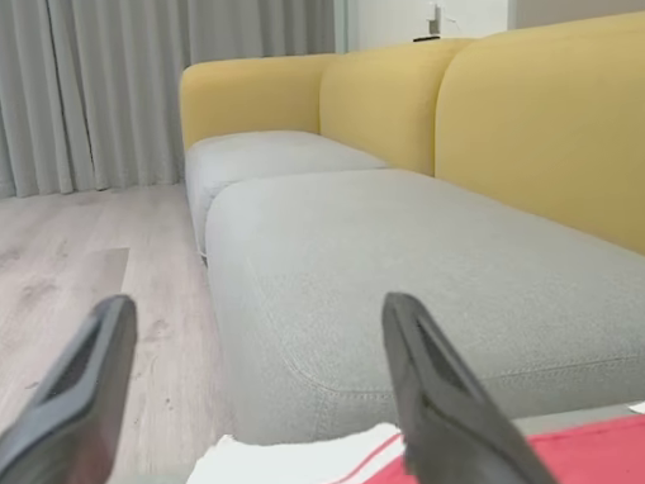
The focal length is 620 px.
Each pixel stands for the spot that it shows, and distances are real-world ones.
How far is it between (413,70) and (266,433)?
4.398ft

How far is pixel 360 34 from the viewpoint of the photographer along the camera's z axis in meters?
3.148

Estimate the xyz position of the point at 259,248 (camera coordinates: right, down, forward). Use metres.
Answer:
(-0.101, 0.011, 0.972)

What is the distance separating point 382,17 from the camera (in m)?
2.834

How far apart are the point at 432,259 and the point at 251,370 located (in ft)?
0.892

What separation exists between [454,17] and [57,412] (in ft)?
7.454

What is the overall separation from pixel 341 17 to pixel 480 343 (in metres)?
3.131

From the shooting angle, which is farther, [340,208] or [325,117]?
[325,117]

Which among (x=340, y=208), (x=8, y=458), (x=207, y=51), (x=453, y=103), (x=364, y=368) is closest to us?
(x=8, y=458)

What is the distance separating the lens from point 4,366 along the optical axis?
1.324 m

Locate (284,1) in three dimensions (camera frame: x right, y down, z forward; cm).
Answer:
(-22.0, -134.6, 351.0)

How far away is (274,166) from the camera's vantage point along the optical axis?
171.2cm

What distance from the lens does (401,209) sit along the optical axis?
3.582 feet

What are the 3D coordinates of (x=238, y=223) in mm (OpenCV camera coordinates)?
(-160, -35, 1168)

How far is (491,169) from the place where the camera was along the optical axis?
53.95 inches

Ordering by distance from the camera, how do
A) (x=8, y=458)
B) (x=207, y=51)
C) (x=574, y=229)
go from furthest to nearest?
(x=207, y=51), (x=574, y=229), (x=8, y=458)

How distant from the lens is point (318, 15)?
11.749 feet

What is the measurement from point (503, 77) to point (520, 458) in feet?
4.393

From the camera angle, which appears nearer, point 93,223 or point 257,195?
point 257,195

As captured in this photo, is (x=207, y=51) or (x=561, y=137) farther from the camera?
(x=207, y=51)

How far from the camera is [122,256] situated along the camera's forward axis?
214.5 centimetres

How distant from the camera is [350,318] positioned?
65.8cm

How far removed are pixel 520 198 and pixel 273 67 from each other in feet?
5.680
